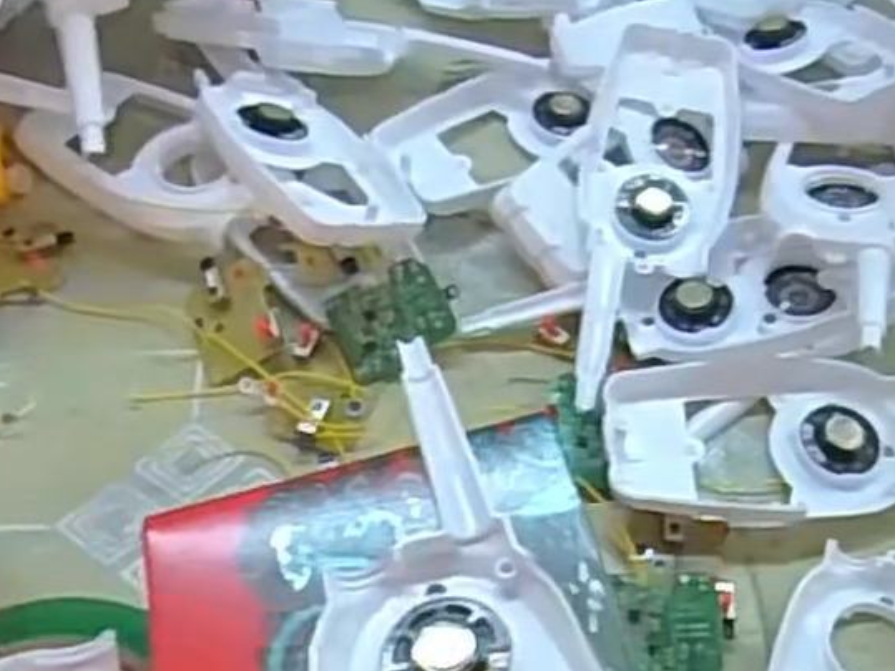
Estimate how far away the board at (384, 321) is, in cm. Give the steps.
Edges: (338, 349), (454, 289)
Physical size: about 4.8 cm
Apparent size = sqrt((454 - 338)^2 + (349 - 289)^2) = 131 px
Focal length: about 1150 px
Distance = focal length * physical size / apparent size = 1150 * 4.8 / 131 = 42.1 cm
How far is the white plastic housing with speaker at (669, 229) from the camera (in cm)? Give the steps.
Edges: (667, 28), (592, 408)
Physical size: about 15.1 cm
Apparent size = sqrt((667 - 592)^2 + (408 - 28)^2) = 387 px
Distance = focal length * physical size / apparent size = 1150 * 15.1 / 387 = 44.9 cm
